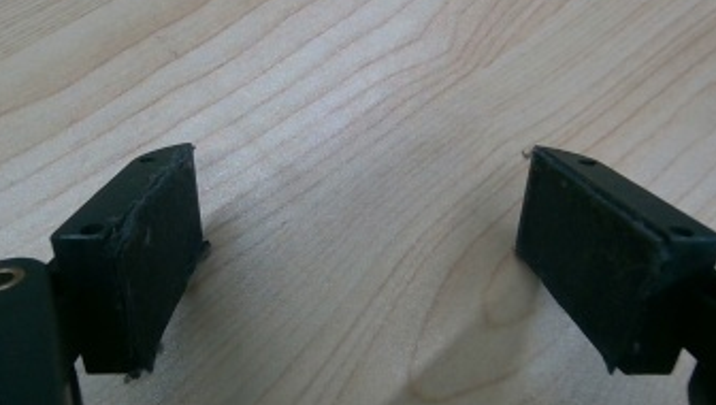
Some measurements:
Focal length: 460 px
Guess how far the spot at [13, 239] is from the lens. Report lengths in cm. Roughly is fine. Roughly 10 centimetres.
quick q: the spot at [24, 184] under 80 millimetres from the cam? No.
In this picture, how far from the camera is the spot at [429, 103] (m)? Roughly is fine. Roughly 0.12 metres.
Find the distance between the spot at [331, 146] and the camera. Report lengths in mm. Roughly 118 millimetres.
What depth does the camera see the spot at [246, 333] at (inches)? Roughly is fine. Roughly 4 inches.
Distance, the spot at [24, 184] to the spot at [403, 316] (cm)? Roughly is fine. Roughly 10 centimetres.
